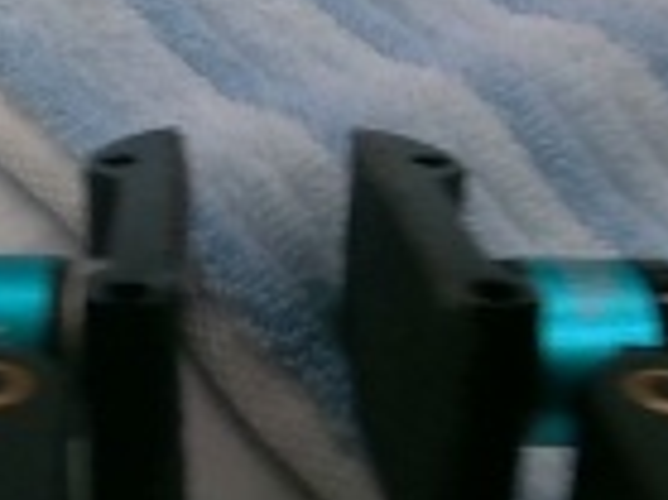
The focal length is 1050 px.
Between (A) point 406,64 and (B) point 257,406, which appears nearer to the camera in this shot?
(B) point 257,406

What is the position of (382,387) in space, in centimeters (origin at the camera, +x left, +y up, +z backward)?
(-0.4, -1.1, -9.0)

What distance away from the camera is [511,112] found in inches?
4.74

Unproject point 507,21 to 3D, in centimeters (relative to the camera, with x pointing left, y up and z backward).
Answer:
(-2.1, 2.9, -13.4)

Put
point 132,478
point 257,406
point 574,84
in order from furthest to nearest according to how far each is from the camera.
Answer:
point 574,84, point 257,406, point 132,478

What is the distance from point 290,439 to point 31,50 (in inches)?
2.36

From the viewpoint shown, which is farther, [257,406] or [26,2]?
[26,2]

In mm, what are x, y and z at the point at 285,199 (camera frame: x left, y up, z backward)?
(5, 5, -104)

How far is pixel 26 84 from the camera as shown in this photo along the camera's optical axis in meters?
0.121

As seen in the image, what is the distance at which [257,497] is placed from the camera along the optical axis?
0.328 feet

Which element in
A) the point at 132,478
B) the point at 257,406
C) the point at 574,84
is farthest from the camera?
the point at 574,84

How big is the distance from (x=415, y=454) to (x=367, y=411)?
0.011 m

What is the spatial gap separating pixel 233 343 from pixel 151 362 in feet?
0.082

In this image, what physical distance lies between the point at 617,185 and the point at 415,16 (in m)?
0.032

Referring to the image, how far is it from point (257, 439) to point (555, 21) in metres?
0.069

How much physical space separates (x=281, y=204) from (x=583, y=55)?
0.045 m

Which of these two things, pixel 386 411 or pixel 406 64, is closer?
pixel 386 411

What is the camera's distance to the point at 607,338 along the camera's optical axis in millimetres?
81

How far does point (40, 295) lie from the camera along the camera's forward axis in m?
0.079

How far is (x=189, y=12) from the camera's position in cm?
13.1

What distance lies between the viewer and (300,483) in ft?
0.324

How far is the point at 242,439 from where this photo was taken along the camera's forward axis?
9.5 cm

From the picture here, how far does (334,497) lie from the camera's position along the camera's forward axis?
10.2cm
